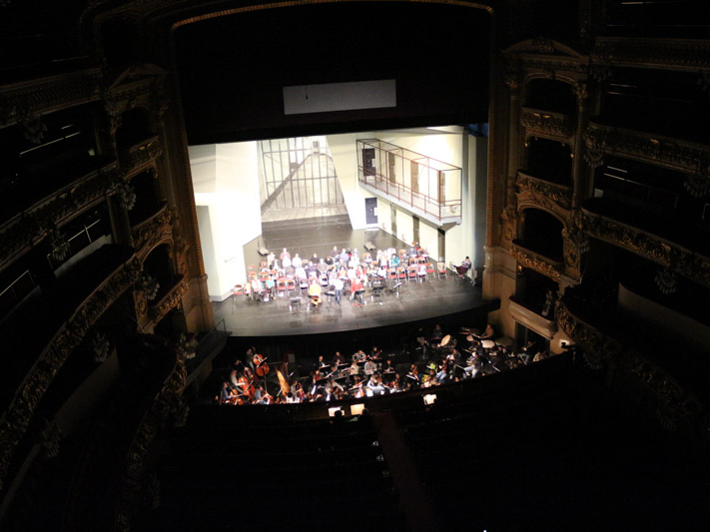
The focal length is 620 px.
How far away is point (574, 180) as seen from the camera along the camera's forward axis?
55.0 ft

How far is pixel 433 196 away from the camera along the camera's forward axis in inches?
920

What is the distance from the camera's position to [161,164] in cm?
1811

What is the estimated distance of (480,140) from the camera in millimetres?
21005

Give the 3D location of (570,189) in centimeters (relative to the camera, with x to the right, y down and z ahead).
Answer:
(591, -211, 1711)

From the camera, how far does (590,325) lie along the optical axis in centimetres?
1362

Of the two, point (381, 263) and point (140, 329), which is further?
point (381, 263)

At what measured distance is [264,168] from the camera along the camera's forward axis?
108ft

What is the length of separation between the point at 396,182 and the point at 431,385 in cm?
1102

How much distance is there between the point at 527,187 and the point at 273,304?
30.3 ft

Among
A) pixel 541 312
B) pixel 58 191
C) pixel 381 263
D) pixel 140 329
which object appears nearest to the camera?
pixel 58 191

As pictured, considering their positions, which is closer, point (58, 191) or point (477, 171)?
point (58, 191)

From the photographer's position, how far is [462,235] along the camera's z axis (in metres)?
22.6

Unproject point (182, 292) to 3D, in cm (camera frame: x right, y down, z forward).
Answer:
(-506, 79, 1832)

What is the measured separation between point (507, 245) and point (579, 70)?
645cm

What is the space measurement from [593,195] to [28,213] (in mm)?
13317

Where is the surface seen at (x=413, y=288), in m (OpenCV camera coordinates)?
(2.09, 0.81, 22.15)

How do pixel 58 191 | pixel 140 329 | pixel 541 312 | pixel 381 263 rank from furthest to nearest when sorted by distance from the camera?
pixel 381 263 → pixel 541 312 → pixel 140 329 → pixel 58 191

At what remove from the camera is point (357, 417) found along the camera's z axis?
15.8 m

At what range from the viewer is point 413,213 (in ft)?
79.3

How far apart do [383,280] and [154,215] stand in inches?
340

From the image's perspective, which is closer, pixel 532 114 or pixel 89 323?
pixel 89 323

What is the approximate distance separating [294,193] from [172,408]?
21.5 m
